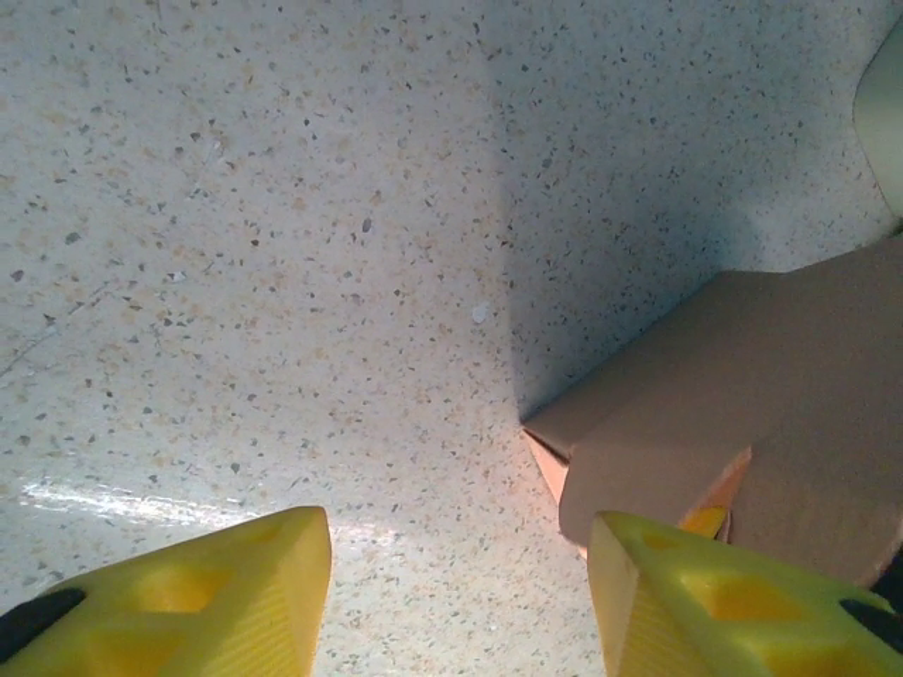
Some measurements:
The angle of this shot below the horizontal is 60 deg.
